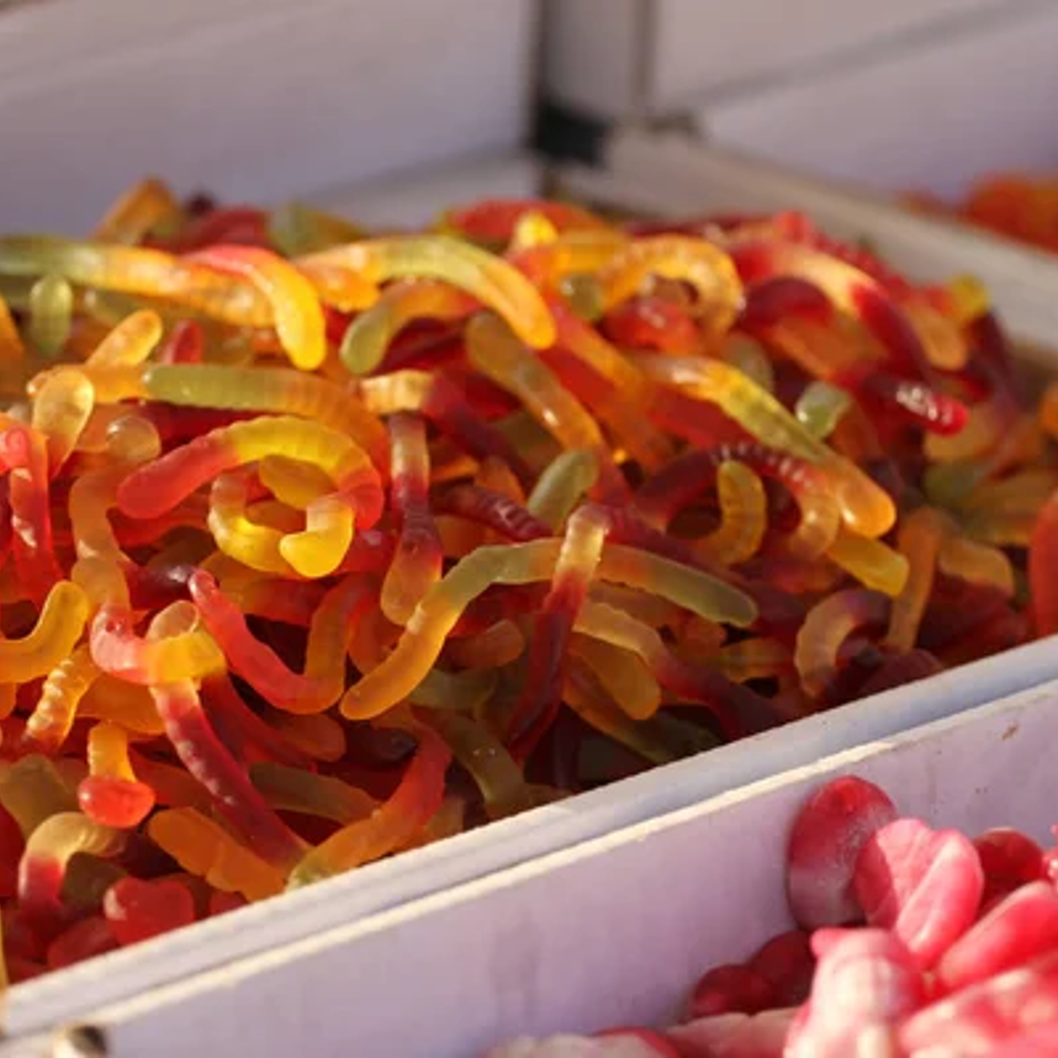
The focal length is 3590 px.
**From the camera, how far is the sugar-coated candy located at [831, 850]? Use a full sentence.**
Seen from the camera, the sugar-coated candy located at [831, 850] lies at a depth of 23.2 inches.

